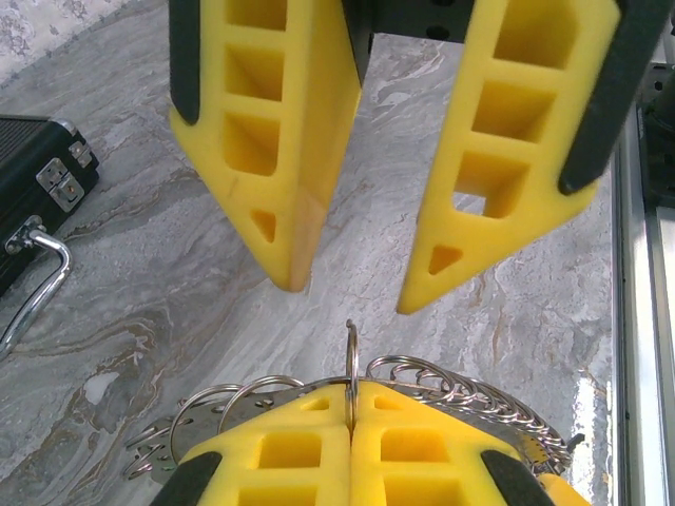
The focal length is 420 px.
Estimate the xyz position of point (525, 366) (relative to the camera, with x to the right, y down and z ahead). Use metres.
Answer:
(0.107, 0.066, 0.242)

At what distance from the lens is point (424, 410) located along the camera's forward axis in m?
0.077

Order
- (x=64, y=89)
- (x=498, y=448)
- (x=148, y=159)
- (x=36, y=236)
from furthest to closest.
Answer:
(x=64, y=89), (x=148, y=159), (x=36, y=236), (x=498, y=448)

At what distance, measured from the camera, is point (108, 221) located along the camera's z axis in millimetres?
353

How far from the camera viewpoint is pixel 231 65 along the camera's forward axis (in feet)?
0.236

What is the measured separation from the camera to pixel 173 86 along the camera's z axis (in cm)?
7.3

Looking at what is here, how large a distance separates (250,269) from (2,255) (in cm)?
18.3

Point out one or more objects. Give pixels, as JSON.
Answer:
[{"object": "keyring", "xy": [350, 346]}]

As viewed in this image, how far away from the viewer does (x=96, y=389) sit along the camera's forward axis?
0.846ft

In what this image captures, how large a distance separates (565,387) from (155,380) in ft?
0.805

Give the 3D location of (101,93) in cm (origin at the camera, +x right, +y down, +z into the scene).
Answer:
(-29.2, -19.5, 49.7)

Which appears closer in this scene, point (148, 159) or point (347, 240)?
point (347, 240)

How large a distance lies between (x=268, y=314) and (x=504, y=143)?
0.236 m

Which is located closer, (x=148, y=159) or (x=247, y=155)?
(x=247, y=155)

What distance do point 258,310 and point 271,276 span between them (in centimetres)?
21.0

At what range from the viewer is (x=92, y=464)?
23.0 cm

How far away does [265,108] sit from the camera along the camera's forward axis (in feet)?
0.233

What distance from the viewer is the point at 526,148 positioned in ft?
0.213
